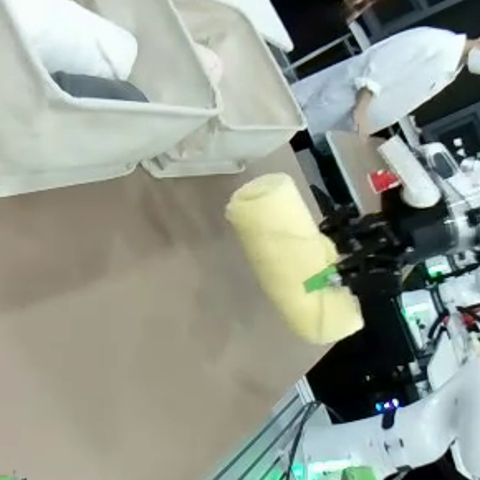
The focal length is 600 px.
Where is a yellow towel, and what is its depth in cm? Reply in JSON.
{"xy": [285, 249], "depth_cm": 60.7}
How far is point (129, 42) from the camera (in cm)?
59.9
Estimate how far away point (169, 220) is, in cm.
69.2
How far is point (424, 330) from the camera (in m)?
2.01
